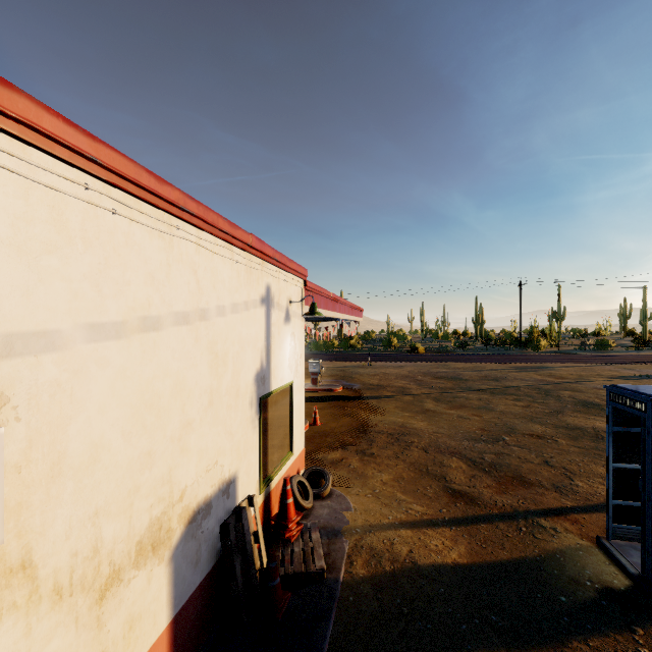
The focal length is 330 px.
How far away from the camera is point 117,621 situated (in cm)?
262

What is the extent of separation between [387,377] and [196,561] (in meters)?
19.3

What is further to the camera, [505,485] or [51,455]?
[505,485]

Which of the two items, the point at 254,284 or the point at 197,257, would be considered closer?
the point at 197,257

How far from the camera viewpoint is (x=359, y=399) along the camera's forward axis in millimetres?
16375

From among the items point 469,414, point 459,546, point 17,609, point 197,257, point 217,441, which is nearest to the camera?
point 17,609

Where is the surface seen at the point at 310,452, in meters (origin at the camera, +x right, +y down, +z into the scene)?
(-0.46, 3.73, 9.59)

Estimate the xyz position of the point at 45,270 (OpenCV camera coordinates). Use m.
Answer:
(-1.79, -0.35, 2.08)

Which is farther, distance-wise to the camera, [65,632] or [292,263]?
[292,263]

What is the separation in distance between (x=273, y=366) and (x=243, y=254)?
213 centimetres

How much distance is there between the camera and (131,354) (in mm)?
2756

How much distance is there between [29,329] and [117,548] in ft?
6.16

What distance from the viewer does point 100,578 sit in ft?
8.08

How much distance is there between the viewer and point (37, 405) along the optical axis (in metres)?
2.03

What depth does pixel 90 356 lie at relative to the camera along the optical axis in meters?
2.38

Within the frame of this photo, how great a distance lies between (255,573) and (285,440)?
8.15ft

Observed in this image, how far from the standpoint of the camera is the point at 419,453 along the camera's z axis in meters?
9.41

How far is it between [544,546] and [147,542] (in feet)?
20.1

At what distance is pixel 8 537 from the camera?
1.88 metres

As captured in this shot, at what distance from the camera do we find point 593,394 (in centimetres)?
1560

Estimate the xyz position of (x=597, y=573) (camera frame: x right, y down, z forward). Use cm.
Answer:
(405, 369, 487)

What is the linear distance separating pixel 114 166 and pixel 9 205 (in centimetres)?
82

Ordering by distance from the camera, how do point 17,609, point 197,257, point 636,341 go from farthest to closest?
point 636,341
point 197,257
point 17,609
